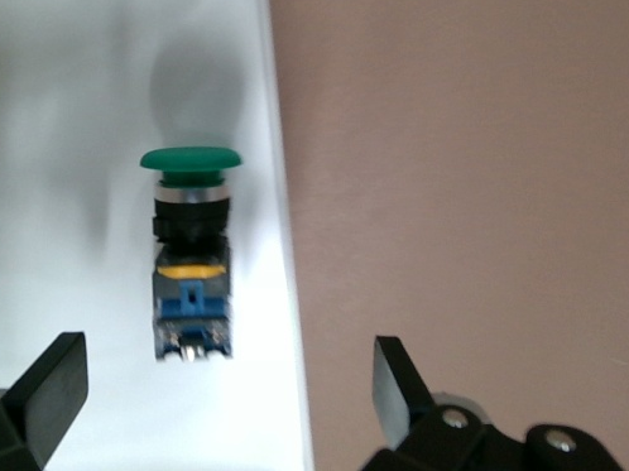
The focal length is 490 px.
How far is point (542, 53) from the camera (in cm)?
28.7
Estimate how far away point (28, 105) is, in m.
0.202
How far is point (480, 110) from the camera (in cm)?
29.0
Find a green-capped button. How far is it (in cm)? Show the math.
Position in the image: (191, 258)
Opposite edges: (190, 148), (190, 360)
Apparent span = 360 − 148 = 212 px
True span ≈ 7.9 cm
Distance from the camera = focal length × true span ÷ apparent span = 490 × 7.9 ÷ 212 = 18.3 cm
